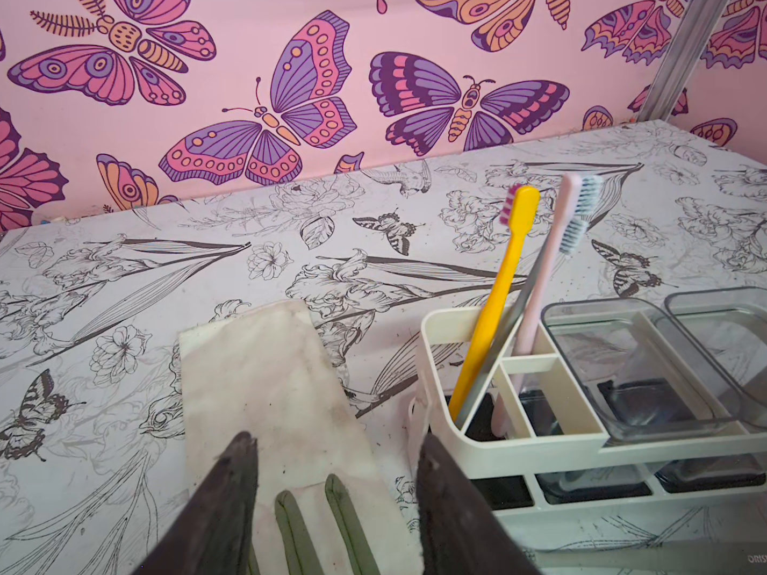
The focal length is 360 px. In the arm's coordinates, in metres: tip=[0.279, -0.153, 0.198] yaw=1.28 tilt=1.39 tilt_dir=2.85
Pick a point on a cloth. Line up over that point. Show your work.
Cloth: pixel (263, 379)
Going straight down, the gripper lands: below the picture
Gap right in the picture ≈ -0.070 m
Gap up in the picture ≈ 0.141 m
Picture right, in the arm's axes = (cos(yaw), sin(yaw)) = (cos(1.28), sin(1.28)) = (0.287, 0.958)
Picture up, in the arm's axes = (-sin(yaw), cos(yaw)) = (-0.958, 0.287)
Move = gap right × picture right + gap up × picture up = -0.070 × (0.287, 0.958) + 0.141 × (-0.958, 0.287) = (-0.155, -0.027) m
New position = tip + move = (0.279, -0.153) + (-0.155, -0.027) = (0.124, -0.180) m
Length of the move = √((-0.155)² + (-0.027)²) = 0.157 m
Lined up to begin with (within 0.02 m)? 0.157 ≥ 0.02, so no
